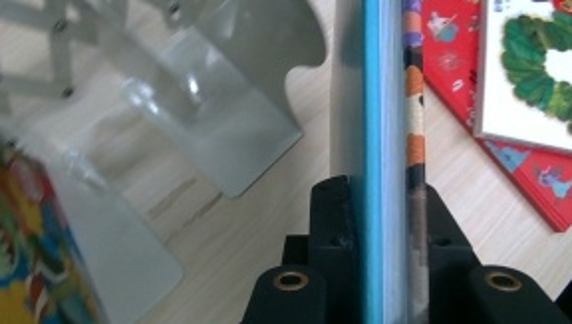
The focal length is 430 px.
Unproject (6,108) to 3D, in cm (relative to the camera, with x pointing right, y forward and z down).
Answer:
(-17.5, 29.3, -3.3)

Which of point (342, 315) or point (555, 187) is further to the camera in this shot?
point (555, 187)

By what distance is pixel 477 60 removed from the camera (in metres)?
0.39

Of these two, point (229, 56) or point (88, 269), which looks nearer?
point (88, 269)

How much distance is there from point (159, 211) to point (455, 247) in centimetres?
30.4

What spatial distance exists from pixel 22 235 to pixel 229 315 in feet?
0.48

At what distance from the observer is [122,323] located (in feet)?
1.07

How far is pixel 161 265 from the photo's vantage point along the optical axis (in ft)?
1.11

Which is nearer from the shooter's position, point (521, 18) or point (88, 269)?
point (88, 269)

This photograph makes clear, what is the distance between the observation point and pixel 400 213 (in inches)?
2.95

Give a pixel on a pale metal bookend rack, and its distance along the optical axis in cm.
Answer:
(199, 94), 37.7 cm

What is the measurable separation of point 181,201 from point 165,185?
0.02m

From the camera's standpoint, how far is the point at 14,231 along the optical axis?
27.0 centimetres

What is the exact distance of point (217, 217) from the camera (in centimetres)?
35.2

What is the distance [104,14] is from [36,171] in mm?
126

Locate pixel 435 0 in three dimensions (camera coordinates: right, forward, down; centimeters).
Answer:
(14.4, 40.6, -15.4)

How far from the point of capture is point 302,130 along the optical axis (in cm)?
37.3

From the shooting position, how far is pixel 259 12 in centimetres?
27.2
